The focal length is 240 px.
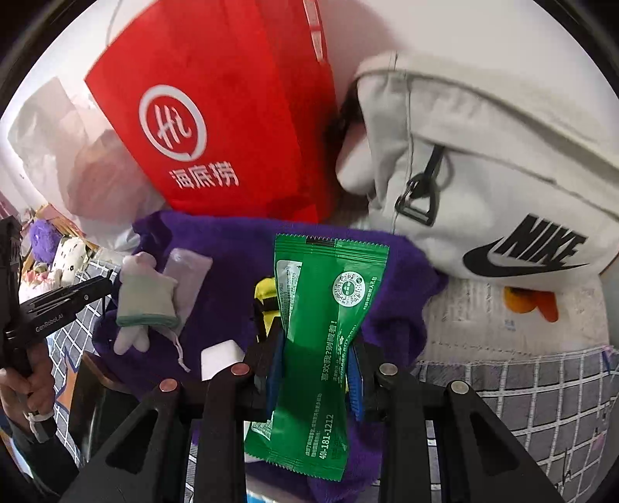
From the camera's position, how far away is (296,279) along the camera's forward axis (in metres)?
0.106

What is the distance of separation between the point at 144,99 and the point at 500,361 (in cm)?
38.6

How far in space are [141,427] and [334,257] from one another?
0.331ft

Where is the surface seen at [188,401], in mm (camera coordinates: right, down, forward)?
(-42, 47, 63)

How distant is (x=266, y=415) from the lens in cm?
6.5

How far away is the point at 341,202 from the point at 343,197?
0.010 meters

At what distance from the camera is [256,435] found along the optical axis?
0.089 metres

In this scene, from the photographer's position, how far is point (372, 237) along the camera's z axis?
193mm

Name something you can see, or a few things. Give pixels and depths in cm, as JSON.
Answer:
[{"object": "green sachet", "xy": [321, 321], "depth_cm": 10.0}, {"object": "white Nike bag", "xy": [484, 155], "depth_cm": 11.1}, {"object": "foam block", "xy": [221, 358], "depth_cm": 14.3}, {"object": "sock", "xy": [145, 300], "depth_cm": 20.5}, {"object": "towel", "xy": [217, 248], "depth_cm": 25.7}]

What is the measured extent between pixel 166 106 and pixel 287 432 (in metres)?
0.241

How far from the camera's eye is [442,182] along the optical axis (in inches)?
5.61

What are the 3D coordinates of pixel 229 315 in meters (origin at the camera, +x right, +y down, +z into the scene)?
(-0.081, 0.050, 0.215)

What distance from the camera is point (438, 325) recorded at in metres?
0.180

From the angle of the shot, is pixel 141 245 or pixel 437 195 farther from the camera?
pixel 141 245

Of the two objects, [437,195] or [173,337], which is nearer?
[437,195]

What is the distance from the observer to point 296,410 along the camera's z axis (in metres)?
0.090

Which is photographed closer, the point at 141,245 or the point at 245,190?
the point at 245,190

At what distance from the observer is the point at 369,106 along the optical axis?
5.35 inches
